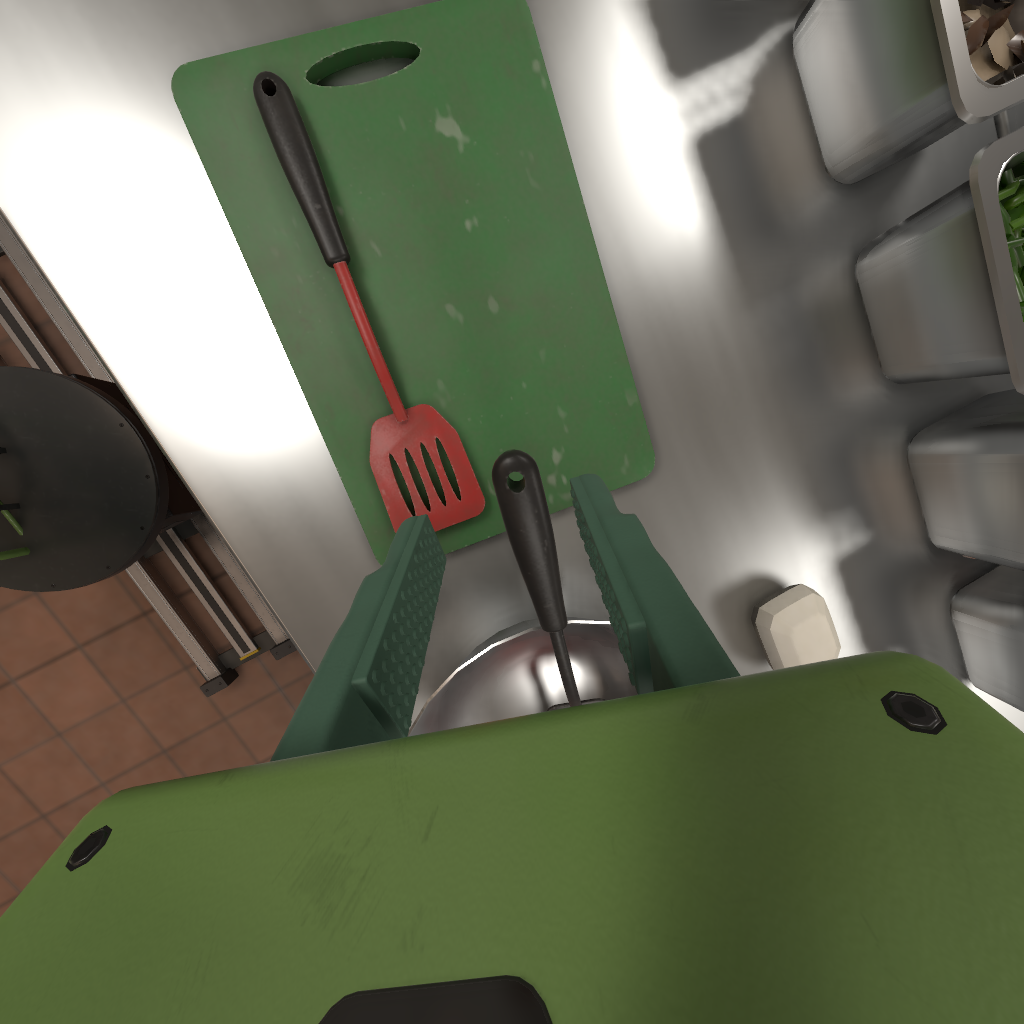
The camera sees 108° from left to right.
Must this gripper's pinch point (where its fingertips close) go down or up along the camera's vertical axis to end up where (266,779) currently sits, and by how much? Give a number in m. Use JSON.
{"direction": "down", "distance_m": 0.035}

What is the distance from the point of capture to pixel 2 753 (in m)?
1.102

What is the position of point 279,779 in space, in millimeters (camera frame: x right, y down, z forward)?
(-29, 34, 47)

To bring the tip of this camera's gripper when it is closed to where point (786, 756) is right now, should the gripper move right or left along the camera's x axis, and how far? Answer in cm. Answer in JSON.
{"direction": "right", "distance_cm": 2.9}

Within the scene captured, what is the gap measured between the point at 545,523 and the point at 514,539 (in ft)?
0.063

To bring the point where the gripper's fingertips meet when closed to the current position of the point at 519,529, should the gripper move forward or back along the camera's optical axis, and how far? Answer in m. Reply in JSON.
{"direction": "forward", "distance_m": 0.049}

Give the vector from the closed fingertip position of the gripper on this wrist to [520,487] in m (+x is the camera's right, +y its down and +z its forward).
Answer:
(0.007, -0.011, 0.042)

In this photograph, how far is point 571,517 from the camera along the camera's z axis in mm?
339

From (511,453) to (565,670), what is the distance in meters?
0.161

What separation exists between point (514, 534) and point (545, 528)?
0.055ft

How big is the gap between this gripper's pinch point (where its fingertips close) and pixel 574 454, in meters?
0.190

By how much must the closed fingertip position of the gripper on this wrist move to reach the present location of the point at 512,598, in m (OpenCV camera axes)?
(0.003, 0.081, 0.195)

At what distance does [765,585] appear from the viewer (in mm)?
378

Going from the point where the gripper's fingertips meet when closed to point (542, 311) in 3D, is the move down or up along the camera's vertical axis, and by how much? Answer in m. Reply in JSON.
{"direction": "up", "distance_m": 0.162}

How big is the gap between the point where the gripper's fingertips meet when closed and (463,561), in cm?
19.4

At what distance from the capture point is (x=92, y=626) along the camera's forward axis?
1.092 m

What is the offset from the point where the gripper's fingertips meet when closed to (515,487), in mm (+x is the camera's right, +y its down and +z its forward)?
(5, -12, 44)

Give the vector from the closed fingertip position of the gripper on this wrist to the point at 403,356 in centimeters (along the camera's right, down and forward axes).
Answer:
(-8.2, -12.1, 14.5)

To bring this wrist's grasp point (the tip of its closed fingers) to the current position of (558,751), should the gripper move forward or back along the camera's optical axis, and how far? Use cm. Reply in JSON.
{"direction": "back", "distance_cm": 10.5}

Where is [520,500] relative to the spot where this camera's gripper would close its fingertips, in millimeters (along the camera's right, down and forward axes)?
(7, -5, 40)
